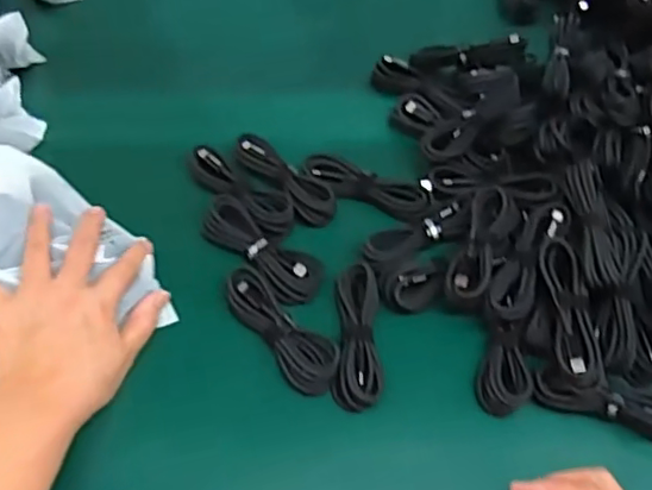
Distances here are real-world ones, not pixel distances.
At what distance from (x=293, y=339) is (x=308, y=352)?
0.049 feet

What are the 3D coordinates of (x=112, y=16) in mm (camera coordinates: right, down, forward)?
(-232, -249, 736)

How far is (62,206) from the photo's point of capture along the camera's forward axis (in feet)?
1.72

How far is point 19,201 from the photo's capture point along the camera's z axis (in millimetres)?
501

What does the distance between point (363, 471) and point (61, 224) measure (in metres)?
0.29

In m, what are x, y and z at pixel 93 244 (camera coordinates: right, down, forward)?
(-0.170, 0.000, 0.494)

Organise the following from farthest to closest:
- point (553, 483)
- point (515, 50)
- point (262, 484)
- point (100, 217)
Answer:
point (515, 50) → point (100, 217) → point (262, 484) → point (553, 483)

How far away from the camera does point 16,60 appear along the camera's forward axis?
0.63m

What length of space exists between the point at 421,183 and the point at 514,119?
9.8 centimetres

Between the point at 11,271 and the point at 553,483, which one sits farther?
the point at 11,271

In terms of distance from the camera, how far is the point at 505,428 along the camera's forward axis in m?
0.48

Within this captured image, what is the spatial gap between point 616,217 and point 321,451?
305 mm

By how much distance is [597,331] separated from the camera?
0.51 m

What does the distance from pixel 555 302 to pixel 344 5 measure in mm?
459

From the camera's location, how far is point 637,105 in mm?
576

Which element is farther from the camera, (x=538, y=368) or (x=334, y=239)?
(x=334, y=239)

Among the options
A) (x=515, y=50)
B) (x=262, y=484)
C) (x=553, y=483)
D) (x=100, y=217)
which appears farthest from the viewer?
(x=515, y=50)

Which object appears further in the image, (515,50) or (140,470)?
(515,50)

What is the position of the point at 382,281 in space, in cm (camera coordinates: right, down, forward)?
(4.4, 2.8, 52.5)

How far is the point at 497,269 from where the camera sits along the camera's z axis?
521 mm

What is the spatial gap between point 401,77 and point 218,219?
0.24m

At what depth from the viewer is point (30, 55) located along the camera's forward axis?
2.103ft

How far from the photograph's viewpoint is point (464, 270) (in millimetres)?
507
